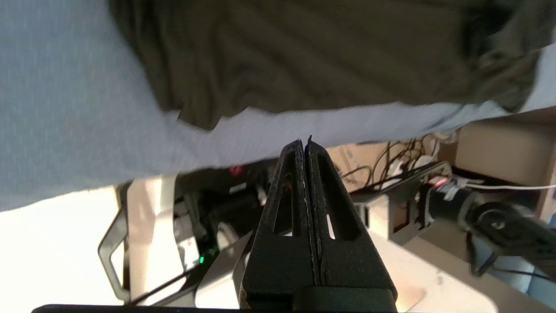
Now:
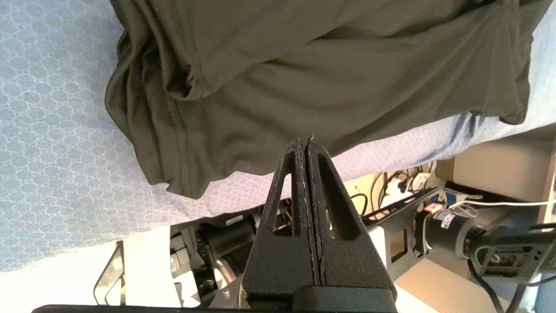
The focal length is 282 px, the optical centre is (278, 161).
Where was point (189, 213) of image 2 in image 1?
[198, 155]
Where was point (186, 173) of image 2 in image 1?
[196, 99]
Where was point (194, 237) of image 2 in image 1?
[197, 204]
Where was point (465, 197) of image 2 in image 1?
[467, 181]
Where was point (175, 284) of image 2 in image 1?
[178, 249]
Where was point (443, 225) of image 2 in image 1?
[446, 197]
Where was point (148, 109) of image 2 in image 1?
[160, 27]
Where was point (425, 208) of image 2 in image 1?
[429, 180]
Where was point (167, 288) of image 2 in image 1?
[170, 252]
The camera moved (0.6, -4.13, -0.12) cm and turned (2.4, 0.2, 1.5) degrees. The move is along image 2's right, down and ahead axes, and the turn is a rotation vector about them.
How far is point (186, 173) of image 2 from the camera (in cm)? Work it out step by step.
Match in image 1: (196, 99)
Lens distortion: small
Corrected for the turn = (196, 99) rotated by (-2.4, -0.2, -1.5) degrees = (194, 113)
Parallax in y = 113 - 173 = -60 px
Pixels from centre = 113 - 161 = -48 px
Depth = (focal length × move down - pixels from centre × move ahead) / parallax = (282 × (-4.13) - (-48) × (-0.12)) / (-60) = (-1164.66 - 5.76) / (-60) = -1170.42 / (-60) = 19.5 cm
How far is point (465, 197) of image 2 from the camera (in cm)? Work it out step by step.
Match in image 1: (467, 181)
Lens distortion: small
Corrected for the turn = (467, 181) rotated by (-2.4, -0.2, -1.5) degrees = (467, 188)
Parallax in y = 188 - 197 = -9 px, too small to triangulate
Depth by eye ≈ 131.0 cm
